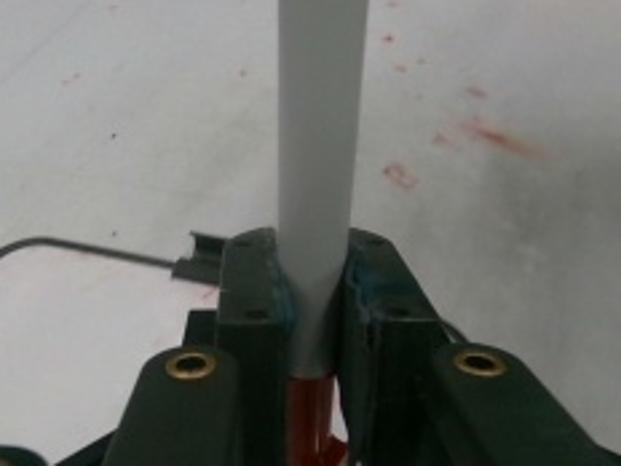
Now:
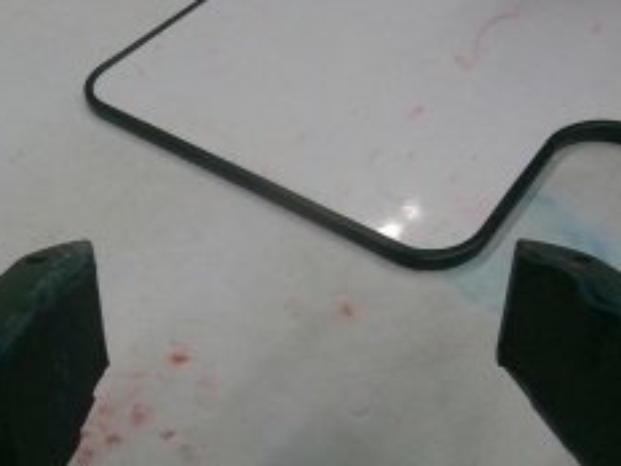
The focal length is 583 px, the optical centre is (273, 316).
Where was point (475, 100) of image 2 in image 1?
out of view
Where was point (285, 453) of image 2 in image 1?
out of view
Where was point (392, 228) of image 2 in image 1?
out of view
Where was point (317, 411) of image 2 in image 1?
out of view
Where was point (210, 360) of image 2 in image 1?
out of view
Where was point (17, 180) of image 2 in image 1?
out of view
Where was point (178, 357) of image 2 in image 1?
out of view
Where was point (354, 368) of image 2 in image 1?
out of view
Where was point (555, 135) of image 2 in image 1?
out of view
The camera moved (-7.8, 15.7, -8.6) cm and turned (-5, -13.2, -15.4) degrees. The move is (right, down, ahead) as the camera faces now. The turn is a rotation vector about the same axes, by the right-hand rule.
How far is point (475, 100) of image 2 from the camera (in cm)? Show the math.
In image 1: out of view, so can't triangulate
Depth by eye ≈ 19.4 cm
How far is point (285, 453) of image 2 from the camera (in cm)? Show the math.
In image 1: out of view, so can't triangulate
Depth by eye ≈ 13.3 cm
